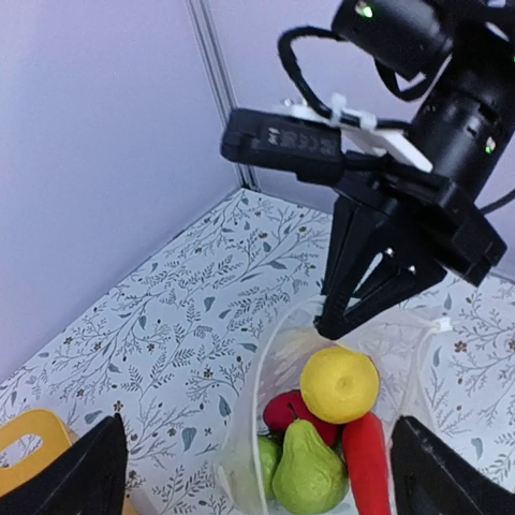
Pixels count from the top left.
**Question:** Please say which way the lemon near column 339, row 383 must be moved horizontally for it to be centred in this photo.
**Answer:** left

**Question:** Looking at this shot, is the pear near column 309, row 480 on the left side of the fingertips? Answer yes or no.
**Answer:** no

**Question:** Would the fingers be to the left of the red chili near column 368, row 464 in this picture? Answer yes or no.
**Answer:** yes

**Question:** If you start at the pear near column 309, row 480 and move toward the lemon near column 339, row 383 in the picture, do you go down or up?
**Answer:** up

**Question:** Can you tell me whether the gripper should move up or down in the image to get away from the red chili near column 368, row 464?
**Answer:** up

